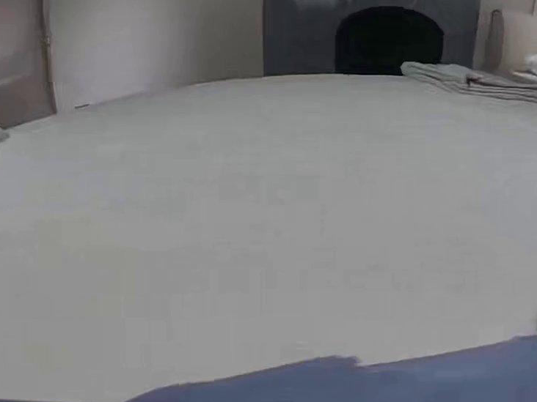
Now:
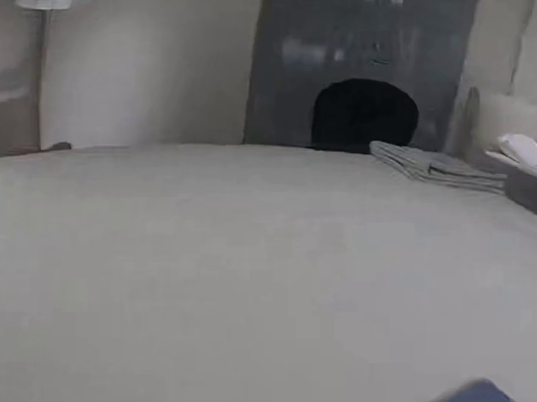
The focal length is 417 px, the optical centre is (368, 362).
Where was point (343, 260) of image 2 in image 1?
[403, 153]
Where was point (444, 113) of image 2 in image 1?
[468, 38]
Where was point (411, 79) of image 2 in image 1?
[431, 4]
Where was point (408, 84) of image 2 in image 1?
[429, 8]
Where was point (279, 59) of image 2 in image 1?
[291, 1]
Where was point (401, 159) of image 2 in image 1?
[437, 75]
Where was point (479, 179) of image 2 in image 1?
[518, 89]
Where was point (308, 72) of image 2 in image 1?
[323, 10]
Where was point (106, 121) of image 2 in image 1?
[122, 85]
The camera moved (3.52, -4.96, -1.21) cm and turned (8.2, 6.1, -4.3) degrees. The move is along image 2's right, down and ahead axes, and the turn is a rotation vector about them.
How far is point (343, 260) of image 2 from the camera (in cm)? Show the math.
Same point in image 1: (403, 153)
Lens distortion: too large to triangulate
Depth: about 45.9 cm
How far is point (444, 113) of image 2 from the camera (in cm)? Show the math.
Same point in image 1: (468, 38)
Lens distortion: too large to triangulate
Depth: about 264.9 cm
